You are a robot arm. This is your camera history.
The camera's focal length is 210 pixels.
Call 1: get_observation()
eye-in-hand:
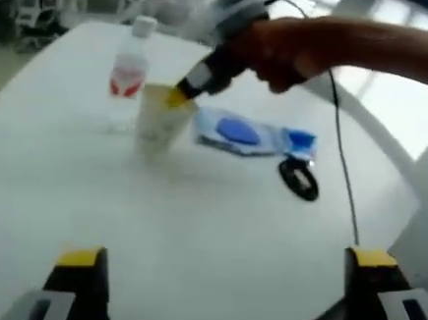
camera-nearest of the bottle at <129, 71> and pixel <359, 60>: Pixel <359, 60>
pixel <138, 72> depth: 25.2 cm
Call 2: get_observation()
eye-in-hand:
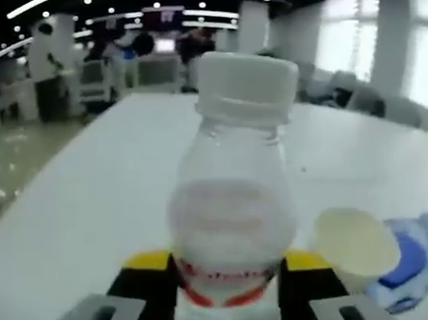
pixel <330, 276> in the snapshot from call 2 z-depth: 7.2 cm
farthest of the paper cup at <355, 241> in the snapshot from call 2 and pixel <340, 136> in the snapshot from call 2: Pixel <340, 136> in the snapshot from call 2
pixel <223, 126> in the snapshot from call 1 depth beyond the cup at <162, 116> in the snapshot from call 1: 16.2 cm
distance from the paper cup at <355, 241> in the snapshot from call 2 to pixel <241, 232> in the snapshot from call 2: 9.4 cm
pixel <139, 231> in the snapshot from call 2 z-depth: 20.7 cm
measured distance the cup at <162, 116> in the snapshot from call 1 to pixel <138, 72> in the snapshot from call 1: 7.3 cm
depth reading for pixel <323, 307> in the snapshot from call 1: 21.7 cm
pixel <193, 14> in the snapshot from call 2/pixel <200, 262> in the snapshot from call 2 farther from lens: Pixel <193, 14> in the snapshot from call 2
